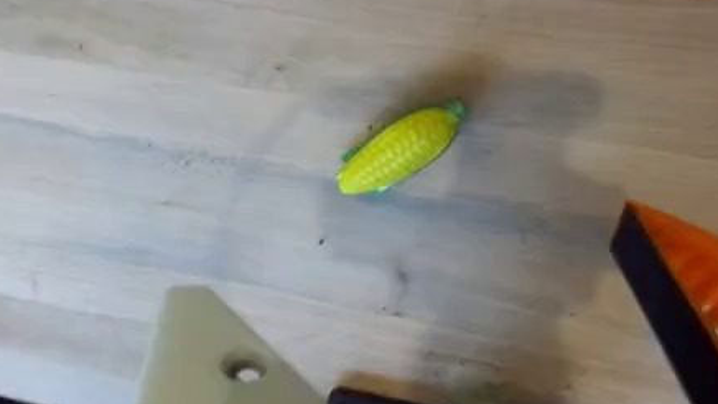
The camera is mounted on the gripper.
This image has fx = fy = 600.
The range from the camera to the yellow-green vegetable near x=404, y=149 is 0.371m.
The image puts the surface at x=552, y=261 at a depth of 0.390m.
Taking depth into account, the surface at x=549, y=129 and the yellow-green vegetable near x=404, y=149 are 0.095m apart.
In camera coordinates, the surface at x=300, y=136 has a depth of 0.407m.
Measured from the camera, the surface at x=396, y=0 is 0.401m away.
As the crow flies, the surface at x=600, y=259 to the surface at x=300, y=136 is 0.210m.
